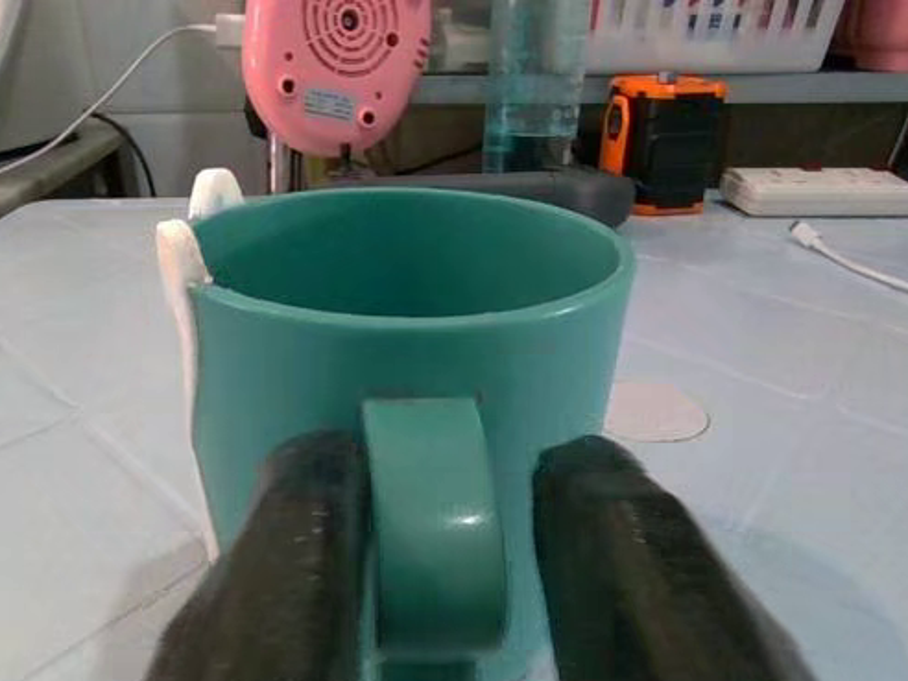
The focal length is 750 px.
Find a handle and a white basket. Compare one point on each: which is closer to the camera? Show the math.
Handle: at (438, 526), depth ≈ 8.8 cm
White basket: at (639, 35), depth ≈ 54.0 cm
Comparison: 8.8 < 54.0
Closer: handle
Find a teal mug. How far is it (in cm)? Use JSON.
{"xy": [429, 360], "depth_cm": 10.7}
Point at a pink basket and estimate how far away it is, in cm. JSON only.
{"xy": [888, 35], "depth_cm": 55.7}
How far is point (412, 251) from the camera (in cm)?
19.0
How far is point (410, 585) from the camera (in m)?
0.086
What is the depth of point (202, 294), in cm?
12.1
